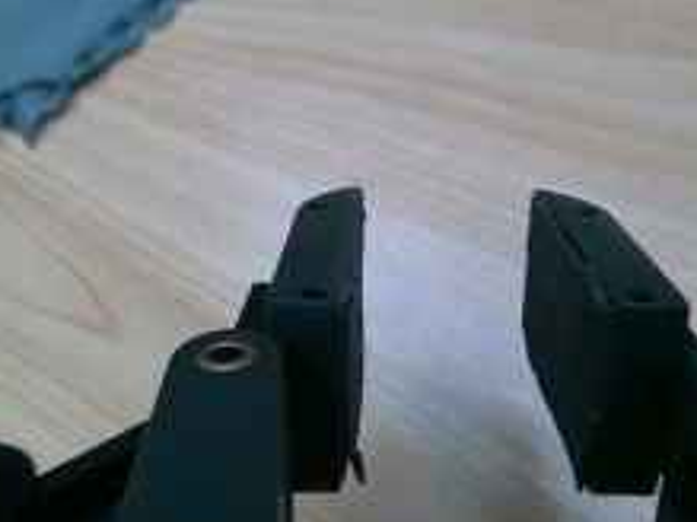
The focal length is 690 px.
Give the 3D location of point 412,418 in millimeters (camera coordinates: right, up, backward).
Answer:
(12, -28, -125)

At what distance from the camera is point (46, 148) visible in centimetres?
17.6

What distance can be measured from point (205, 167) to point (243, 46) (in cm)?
4.3

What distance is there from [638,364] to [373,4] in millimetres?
147

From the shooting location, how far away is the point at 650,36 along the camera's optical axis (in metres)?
0.17

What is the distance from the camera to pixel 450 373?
0.13 m

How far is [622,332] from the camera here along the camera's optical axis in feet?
0.23

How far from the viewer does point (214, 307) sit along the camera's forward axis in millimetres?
143

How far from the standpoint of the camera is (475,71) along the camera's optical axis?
0.17 metres

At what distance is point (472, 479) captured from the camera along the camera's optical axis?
11.7 cm

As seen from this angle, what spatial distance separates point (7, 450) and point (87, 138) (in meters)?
0.12

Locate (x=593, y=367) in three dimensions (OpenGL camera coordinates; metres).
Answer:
(0.027, -0.012, -0.075)

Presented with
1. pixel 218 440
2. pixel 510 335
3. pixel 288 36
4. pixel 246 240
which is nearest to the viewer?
pixel 218 440

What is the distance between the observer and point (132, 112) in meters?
0.18

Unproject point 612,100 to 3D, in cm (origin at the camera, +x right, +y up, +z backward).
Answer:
(6.3, 3.8, -15.9)

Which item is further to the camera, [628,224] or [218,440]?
[628,224]

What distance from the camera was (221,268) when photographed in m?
0.15

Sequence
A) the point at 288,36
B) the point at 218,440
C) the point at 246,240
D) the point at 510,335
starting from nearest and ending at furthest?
the point at 218,440
the point at 510,335
the point at 246,240
the point at 288,36

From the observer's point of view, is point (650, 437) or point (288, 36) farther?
point (288, 36)

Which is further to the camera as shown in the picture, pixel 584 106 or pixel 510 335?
pixel 584 106

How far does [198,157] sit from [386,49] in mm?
57

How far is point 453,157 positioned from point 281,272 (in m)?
0.09

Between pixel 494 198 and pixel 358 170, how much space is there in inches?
1.26
